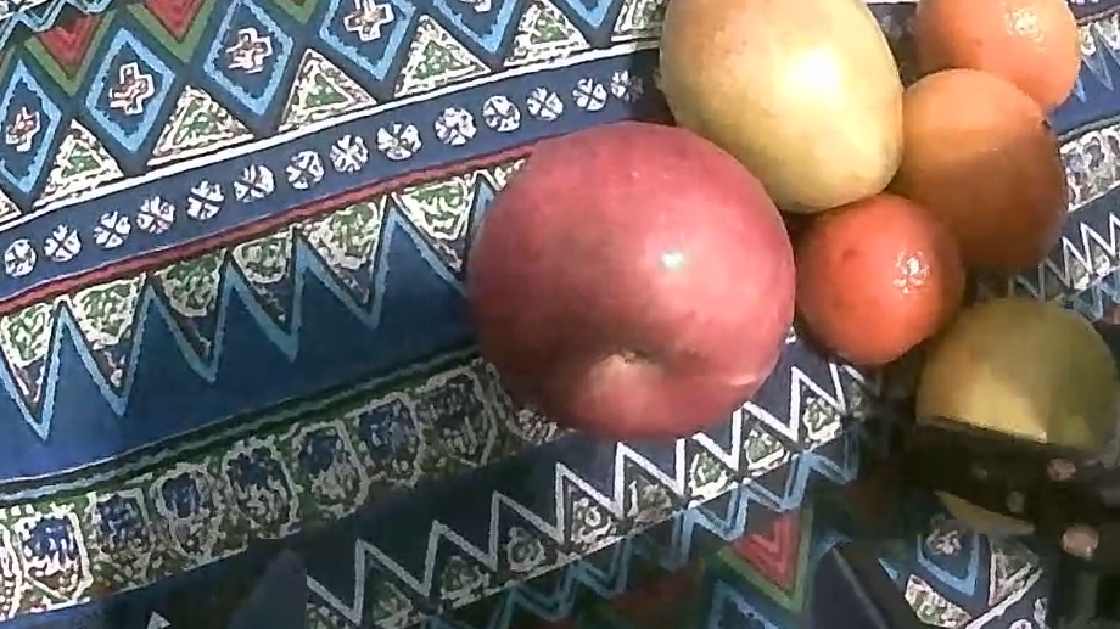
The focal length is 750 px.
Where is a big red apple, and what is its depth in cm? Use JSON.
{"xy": [631, 276], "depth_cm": 13.5}
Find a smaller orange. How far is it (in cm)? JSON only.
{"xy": [880, 276], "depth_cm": 18.1}
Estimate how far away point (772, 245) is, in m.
0.15
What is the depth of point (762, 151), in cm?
18.0
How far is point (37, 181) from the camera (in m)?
0.17
